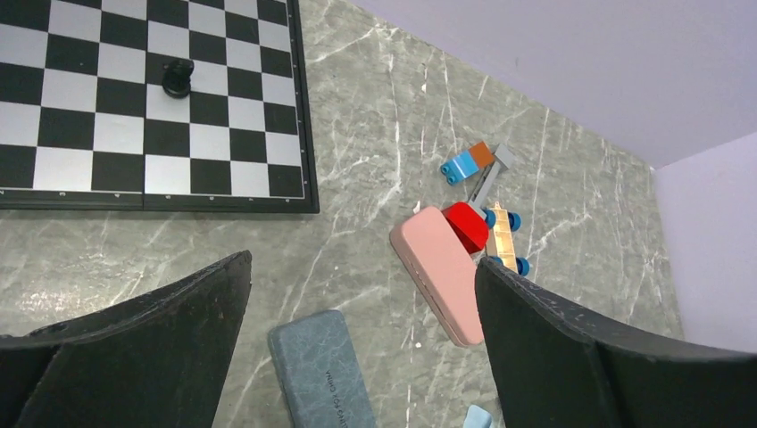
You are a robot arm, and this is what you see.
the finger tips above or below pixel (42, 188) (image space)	below
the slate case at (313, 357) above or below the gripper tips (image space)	below
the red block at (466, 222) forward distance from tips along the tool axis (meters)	0.216
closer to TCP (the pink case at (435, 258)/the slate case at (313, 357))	slate case
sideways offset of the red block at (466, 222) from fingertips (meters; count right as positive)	0.114
